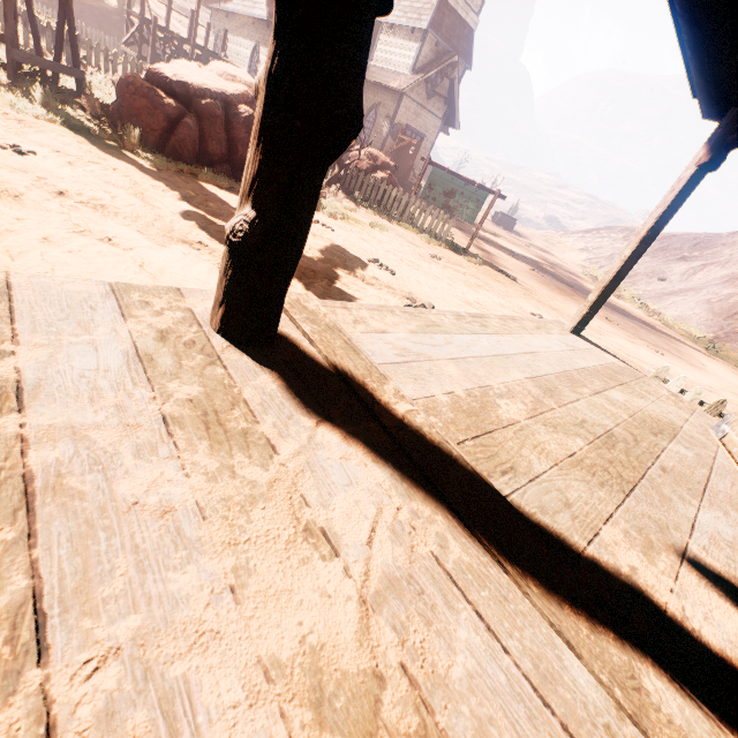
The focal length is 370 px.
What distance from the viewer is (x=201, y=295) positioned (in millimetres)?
1665

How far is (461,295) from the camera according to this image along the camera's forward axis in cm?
815

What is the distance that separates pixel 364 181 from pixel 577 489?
14384 mm

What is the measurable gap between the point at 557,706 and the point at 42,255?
4297 mm

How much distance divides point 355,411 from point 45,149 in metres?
6.70

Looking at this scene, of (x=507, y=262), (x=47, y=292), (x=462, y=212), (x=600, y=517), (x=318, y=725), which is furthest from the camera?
(x=507, y=262)

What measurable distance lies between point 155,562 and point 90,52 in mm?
17948

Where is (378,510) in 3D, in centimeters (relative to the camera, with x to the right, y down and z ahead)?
(3, 41, 108)

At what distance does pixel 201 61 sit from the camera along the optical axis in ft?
58.1

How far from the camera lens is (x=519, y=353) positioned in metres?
2.95

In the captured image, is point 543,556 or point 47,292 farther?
point 47,292

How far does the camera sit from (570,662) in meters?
0.93

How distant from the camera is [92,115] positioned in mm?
7078

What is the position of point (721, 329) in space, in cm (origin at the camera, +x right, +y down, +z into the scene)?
(2585, -292, 2708)

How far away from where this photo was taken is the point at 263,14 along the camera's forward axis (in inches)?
765

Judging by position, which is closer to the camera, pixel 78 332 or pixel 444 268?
pixel 78 332

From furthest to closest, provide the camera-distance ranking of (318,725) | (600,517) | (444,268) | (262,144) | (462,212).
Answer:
(462,212), (444,268), (600,517), (262,144), (318,725)

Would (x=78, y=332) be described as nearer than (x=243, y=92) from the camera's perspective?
Yes

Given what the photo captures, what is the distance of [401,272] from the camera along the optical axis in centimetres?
769

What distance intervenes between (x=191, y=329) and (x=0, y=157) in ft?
17.2

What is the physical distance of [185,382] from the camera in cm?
118

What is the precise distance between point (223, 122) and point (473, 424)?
872 centimetres

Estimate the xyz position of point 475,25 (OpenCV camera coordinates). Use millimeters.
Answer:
(6210, -19974, 21484)
